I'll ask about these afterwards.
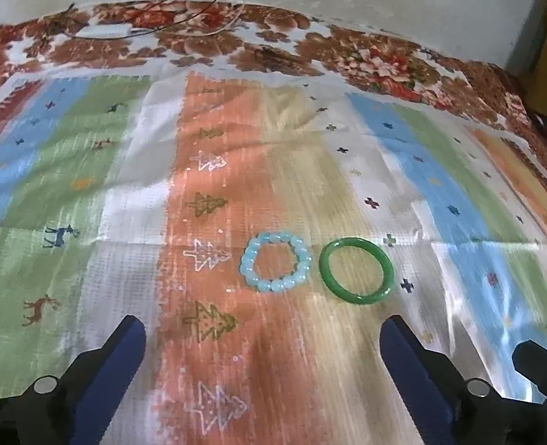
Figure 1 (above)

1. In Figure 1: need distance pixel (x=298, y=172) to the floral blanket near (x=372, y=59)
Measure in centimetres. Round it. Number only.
59
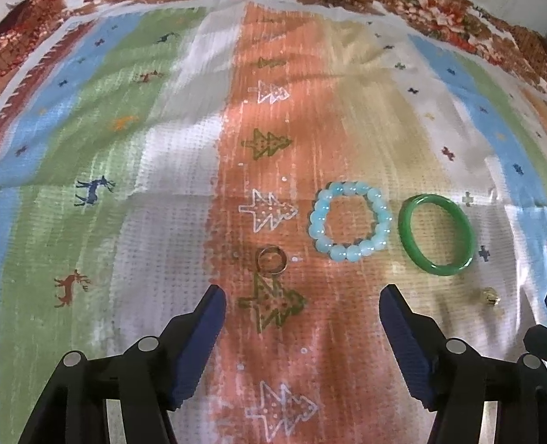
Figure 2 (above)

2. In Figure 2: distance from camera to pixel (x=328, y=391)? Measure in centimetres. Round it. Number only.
15
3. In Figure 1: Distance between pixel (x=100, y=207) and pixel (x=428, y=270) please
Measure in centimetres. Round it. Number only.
35
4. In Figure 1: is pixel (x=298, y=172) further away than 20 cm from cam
Yes
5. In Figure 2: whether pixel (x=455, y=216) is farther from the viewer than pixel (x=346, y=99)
No
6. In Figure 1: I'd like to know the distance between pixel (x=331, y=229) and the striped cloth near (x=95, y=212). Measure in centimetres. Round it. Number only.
24
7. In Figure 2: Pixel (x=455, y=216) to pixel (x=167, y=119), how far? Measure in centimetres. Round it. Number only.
28
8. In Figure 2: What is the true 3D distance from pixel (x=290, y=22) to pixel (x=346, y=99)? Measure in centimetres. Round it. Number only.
21
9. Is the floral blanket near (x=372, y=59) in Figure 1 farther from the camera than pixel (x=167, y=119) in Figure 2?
Yes
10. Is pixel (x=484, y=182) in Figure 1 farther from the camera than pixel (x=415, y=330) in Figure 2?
Yes
